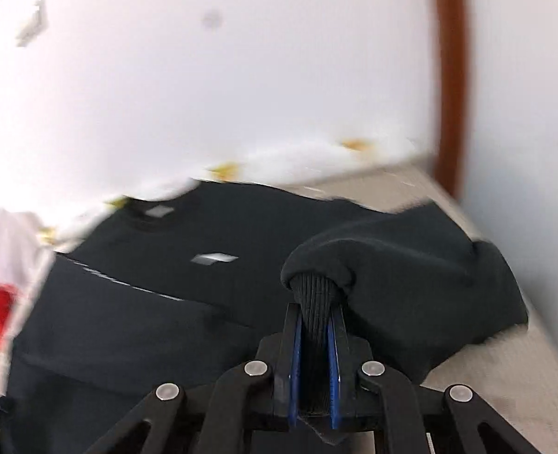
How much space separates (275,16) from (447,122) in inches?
15.76

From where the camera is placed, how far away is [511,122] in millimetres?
331

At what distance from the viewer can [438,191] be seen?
451 mm

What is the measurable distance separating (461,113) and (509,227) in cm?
24.8

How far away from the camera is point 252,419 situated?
6.6 cm

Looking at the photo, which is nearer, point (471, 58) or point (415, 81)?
point (471, 58)

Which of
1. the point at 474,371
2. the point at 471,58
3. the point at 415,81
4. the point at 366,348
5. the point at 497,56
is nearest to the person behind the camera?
the point at 366,348

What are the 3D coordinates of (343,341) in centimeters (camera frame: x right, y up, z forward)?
(2.1, -3.9, 9.1)

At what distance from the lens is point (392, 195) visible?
0.46 metres

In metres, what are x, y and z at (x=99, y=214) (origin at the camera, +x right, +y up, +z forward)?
(-0.397, 0.031, 0.547)

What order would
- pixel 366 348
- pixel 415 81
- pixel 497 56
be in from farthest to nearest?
1. pixel 415 81
2. pixel 497 56
3. pixel 366 348

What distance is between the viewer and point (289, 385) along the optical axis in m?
0.07

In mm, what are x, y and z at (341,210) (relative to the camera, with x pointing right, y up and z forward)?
(89, 23, 409)

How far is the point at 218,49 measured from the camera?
1.437ft

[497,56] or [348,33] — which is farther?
[348,33]

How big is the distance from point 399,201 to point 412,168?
117mm

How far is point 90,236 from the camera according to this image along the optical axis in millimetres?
515

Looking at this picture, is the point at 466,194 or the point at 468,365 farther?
the point at 466,194

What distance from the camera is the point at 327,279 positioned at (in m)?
0.12

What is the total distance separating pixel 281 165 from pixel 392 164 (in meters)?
0.21

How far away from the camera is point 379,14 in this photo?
1.345ft

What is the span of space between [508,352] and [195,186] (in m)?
0.55

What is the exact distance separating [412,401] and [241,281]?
0.30 m
